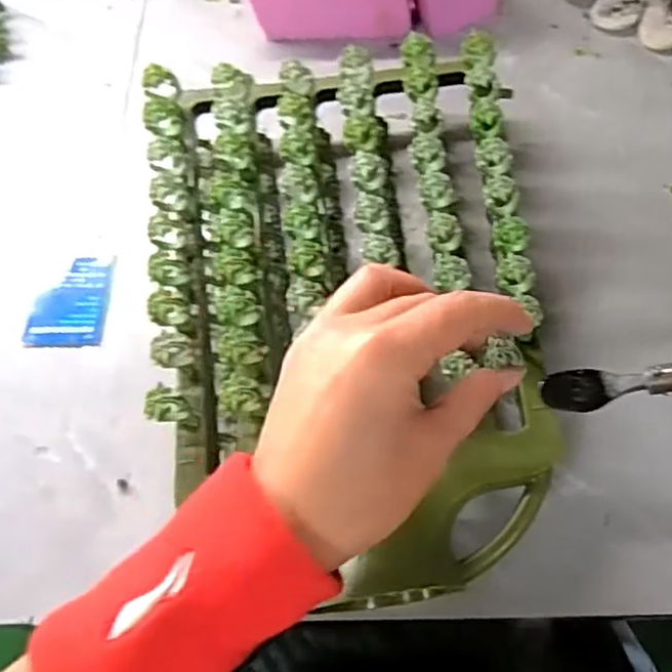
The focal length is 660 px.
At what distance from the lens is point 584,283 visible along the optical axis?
0.41 meters

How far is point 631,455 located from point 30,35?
52.8cm

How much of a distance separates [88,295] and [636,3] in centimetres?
43.9

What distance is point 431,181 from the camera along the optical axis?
0.38 m

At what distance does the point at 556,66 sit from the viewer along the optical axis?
0.49 m

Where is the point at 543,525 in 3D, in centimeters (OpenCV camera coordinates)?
(12.2, 11.0, 35.9)

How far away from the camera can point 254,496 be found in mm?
247

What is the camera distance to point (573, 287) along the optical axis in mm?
411

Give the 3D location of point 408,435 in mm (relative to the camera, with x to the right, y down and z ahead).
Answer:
(30, 39, 252)

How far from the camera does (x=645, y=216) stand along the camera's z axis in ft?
1.39

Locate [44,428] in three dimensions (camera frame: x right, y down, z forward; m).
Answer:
(-0.164, 0.061, 0.458)

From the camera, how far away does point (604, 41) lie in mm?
487

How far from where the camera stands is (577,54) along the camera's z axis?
48.8 centimetres

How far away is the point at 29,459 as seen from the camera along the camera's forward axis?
45.1 cm

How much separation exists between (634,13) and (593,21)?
0.03 m
